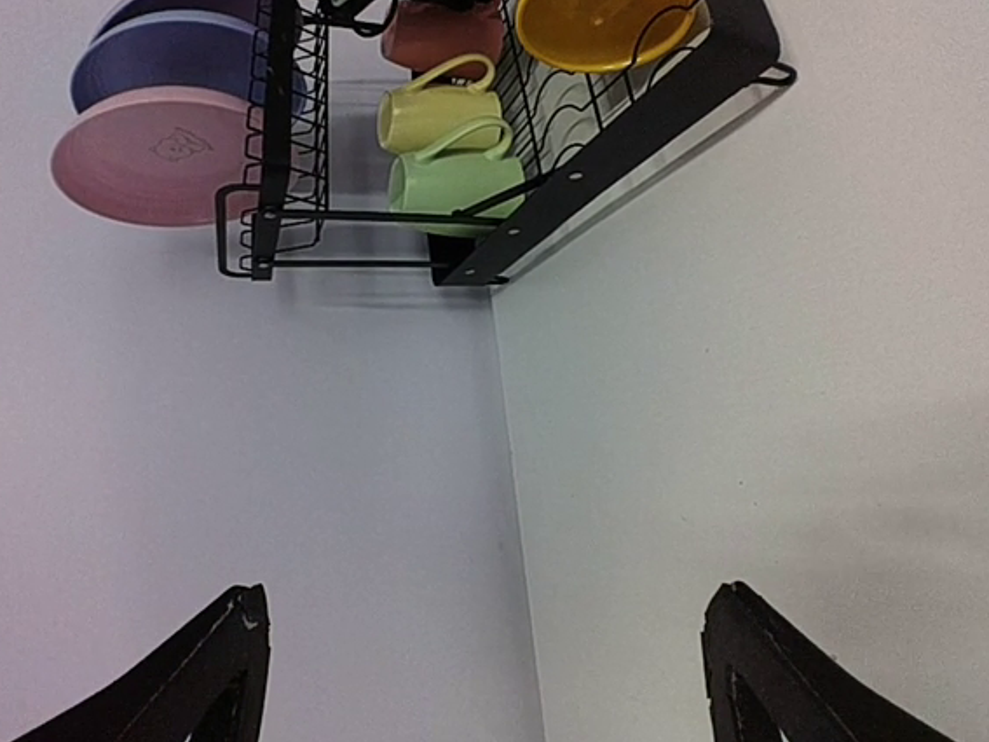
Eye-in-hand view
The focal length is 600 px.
Hey, is the hand aimed at the pale green mug seen at (431, 180) to within about 0.02 m?
a: Yes
b: No
Answer: b: No
How far should I advance the hand so its fingertips are level with the pale green mug seen at (431, 180)?
a: 0.410 m
b: 0.608 m
Answer: a: 0.410 m
